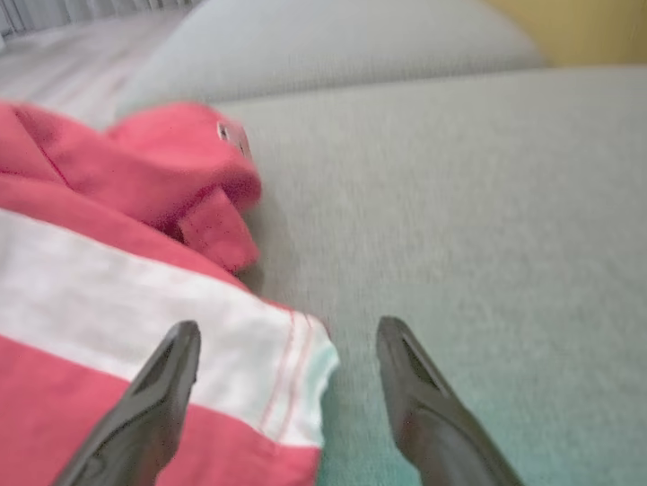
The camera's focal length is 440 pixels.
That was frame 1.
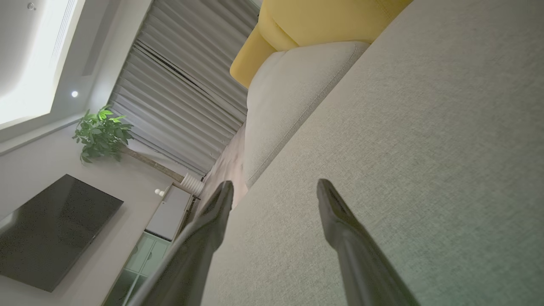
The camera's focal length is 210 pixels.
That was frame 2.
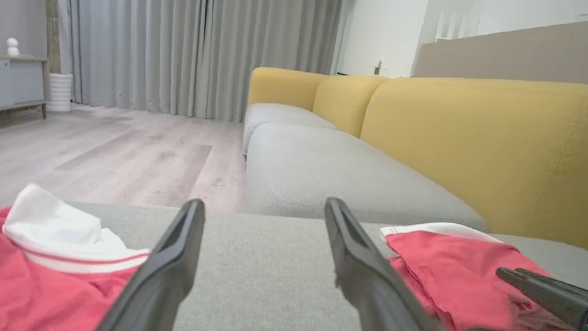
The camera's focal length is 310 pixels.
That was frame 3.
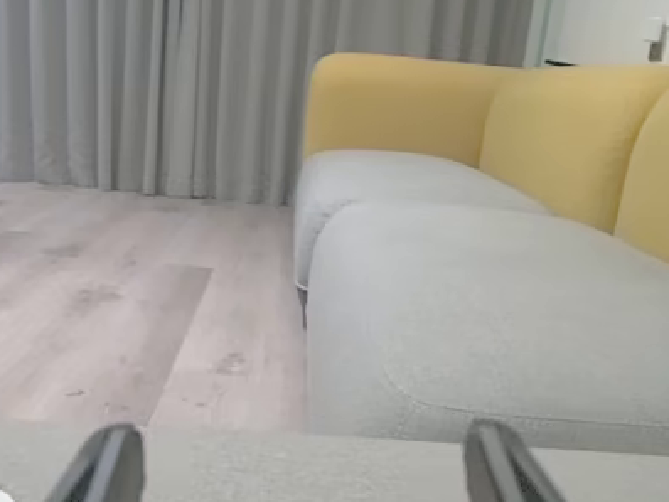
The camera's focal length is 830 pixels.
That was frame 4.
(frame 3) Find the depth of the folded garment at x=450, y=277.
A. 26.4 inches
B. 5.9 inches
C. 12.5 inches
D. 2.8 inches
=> C
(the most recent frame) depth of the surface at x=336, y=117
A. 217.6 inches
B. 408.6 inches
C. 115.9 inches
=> C
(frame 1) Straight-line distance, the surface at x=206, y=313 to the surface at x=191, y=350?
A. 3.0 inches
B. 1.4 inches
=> B
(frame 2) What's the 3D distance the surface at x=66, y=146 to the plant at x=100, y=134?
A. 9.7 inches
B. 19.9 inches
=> B
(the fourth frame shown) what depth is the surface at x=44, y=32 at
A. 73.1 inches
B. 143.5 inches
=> B
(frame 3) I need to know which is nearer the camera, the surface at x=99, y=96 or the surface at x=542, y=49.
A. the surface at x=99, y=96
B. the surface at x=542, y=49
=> B
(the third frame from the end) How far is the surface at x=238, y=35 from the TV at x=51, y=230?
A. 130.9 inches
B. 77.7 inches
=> A
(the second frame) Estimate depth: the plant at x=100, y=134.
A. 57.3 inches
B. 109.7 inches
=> B
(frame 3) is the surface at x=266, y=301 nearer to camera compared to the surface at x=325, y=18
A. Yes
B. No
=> A
